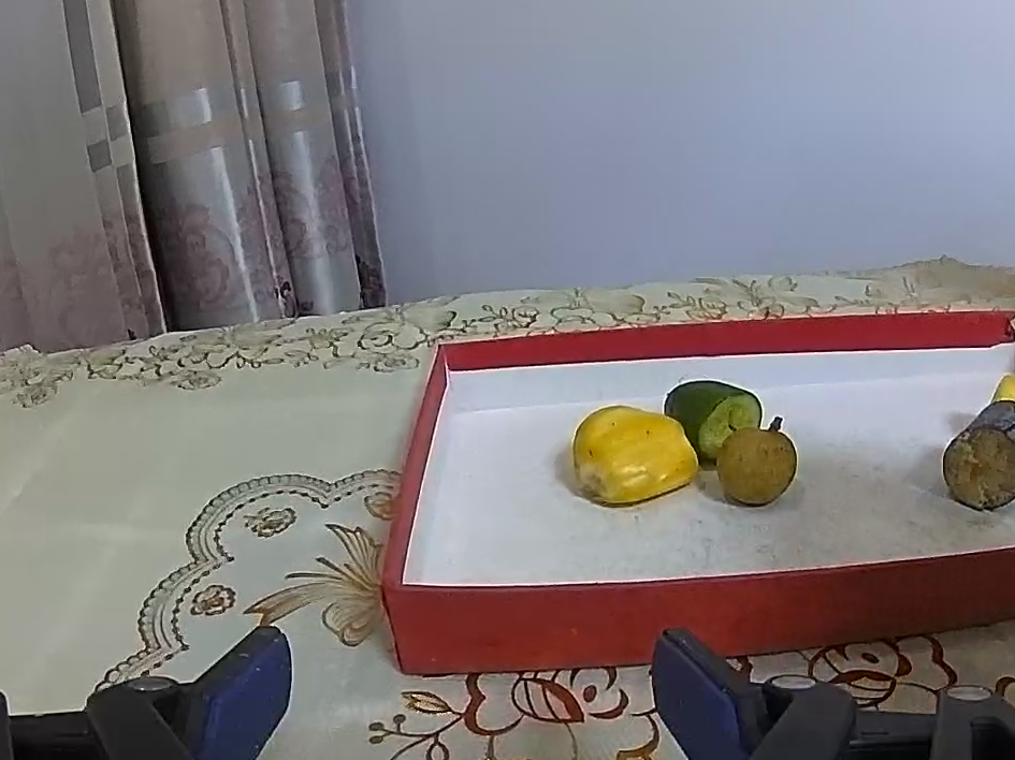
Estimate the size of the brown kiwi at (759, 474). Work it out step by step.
Real size ≈ 2.9 cm
Edges: (746, 428), (768, 503)
Size in pixels = sqrt((768 - 746)^2 + (503 - 428)^2) = 78 px
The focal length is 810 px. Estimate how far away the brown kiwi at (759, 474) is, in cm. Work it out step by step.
Depth = focal length * real size / size in pixels = 810 * 2.9 / 78 = 30.1 cm
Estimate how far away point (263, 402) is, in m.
0.427
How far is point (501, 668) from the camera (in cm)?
22.7
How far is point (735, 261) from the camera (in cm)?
106.4
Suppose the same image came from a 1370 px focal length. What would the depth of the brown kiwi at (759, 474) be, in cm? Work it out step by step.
Depth = focal length * real size / size in pixels = 1370 * 2.9 / 78 = 50.9 cm
